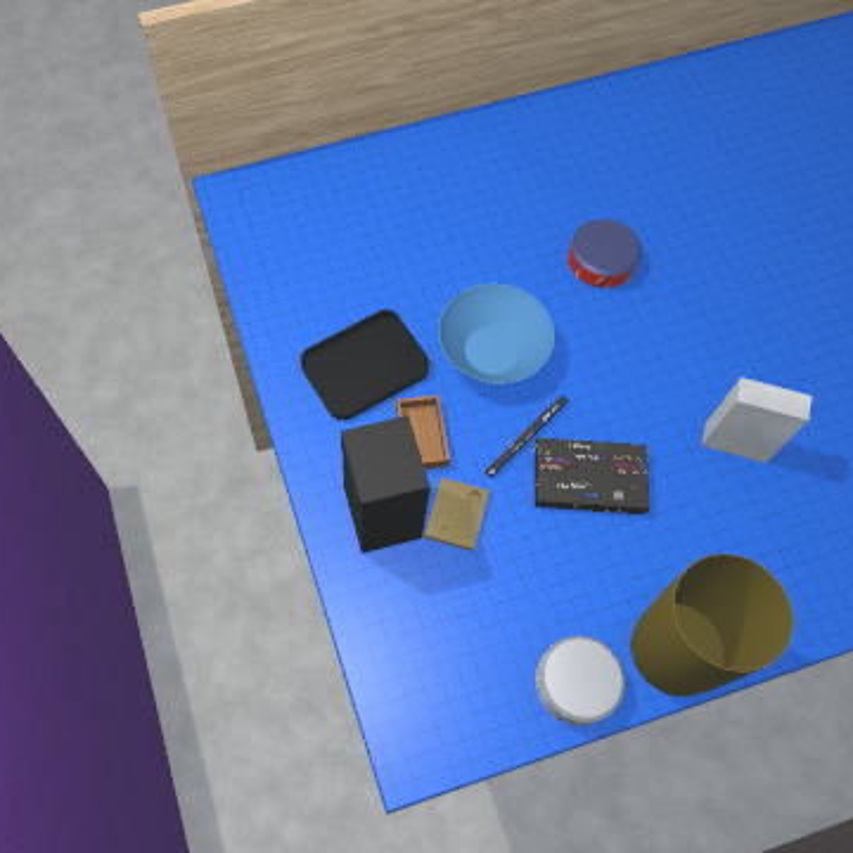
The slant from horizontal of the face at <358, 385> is 0 deg.
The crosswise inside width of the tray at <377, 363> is 4 inches.
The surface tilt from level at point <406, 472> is 0 deg.
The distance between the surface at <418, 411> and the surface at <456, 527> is 6 inches.
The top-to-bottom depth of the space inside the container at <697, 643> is 6 inches.
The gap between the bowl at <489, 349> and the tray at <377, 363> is 1 inch.
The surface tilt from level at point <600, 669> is 0 deg.
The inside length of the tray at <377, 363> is 5 inches.
